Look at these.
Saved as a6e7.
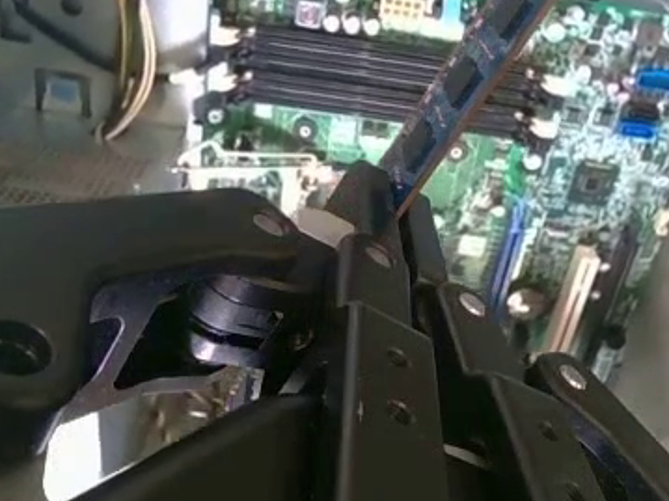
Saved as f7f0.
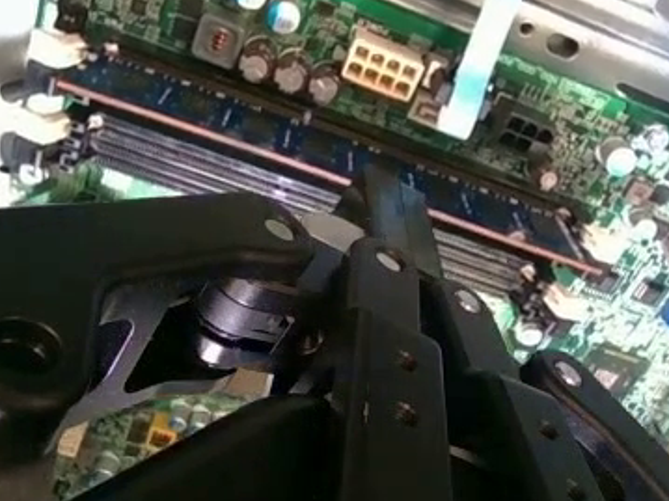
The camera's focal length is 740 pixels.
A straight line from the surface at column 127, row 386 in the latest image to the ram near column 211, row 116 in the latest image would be 9 centimeters long.
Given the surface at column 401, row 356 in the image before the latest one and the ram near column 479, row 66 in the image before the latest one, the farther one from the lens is the ram near column 479, row 66 in the image before the latest one.
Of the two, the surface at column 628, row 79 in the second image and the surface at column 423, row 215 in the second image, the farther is the surface at column 628, row 79 in the second image.
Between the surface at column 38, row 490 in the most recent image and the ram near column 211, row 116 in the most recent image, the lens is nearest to the surface at column 38, row 490 in the most recent image.
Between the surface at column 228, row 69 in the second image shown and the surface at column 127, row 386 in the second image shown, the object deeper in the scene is the surface at column 228, row 69 in the second image shown.
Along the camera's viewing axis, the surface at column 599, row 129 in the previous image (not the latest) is 35 centimeters out.
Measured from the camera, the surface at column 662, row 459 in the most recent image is 10 centimeters away.
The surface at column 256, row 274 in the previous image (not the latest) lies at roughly 11 centimeters from the camera.
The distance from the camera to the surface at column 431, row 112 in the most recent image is 19 centimeters.
